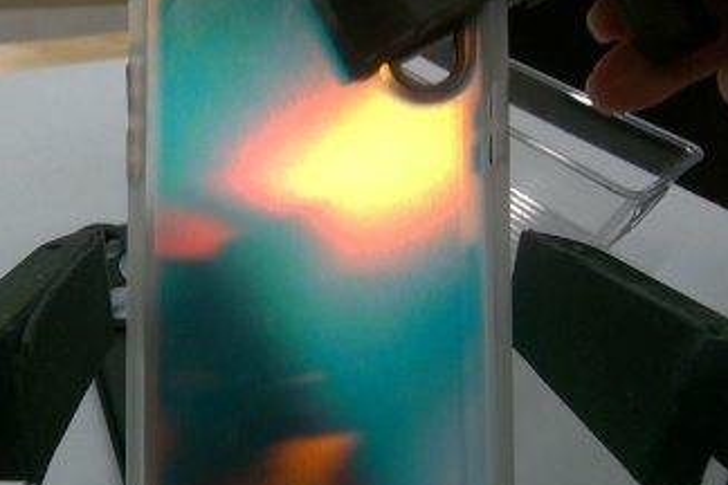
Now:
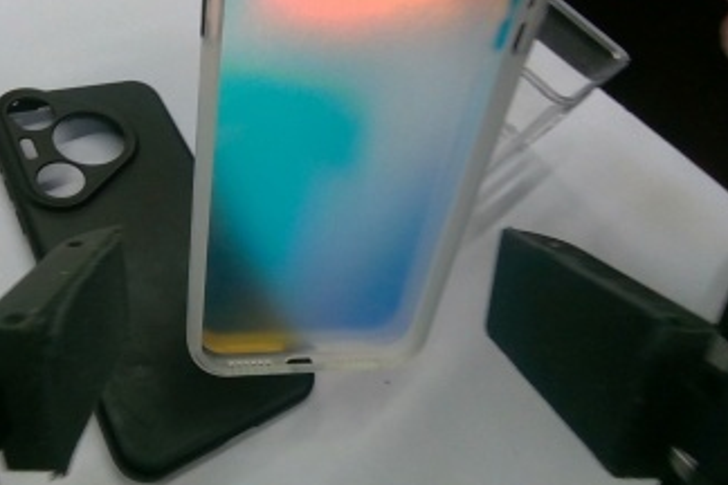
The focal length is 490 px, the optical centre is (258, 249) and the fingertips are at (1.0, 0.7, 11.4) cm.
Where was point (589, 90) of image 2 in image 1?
[666, 185]
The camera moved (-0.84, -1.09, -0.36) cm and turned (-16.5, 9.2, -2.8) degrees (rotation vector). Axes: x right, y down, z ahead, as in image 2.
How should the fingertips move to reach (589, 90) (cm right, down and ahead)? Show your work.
In image 1: (666, 185)
Lens distortion: small
Corrected for the turn = (666, 185) rotated by (16.5, -9.2, 2.8) degrees = (576, 66)
Disparity in y = 66 - 90 = -24 px
Pixels from centre = 66 - 249 = -183 px
Depth = (focal length * move down - pixels from centre * move ahead) / disparity = (490 * (-1.09) - (-183) * (-0.36)) / (-24) = (-534.1 - 65.88) / (-24) = -599.98 / (-24) = 25.0 cm
Right of the camera ≈ 17.1 cm
Down from the camera ≈ -8.2 cm
From the fingertips = (right, down, depth) - fingertips = (17.1, -8.2, 25.0) - (1.0, 0.7, 11.4) = (16.1, -8.9, 13.6) cm
Is that point where the fingertips would close? no
